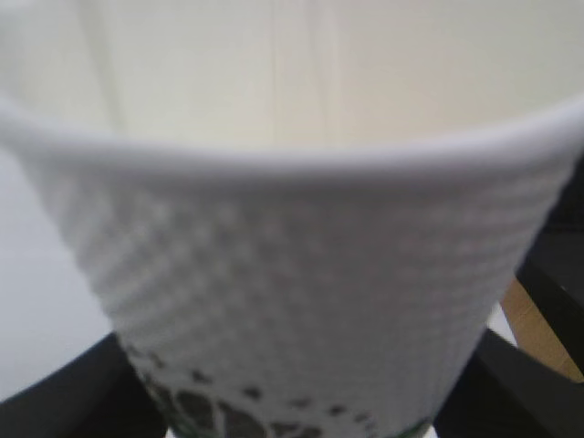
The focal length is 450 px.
i need the depth for point (574, 271)
About 0.341 m.
Please estimate how far point (36, 295) lies from point (582, 287).
About 0.396 m.
distance from camera to point (582, 287)?
About 0.327 m.
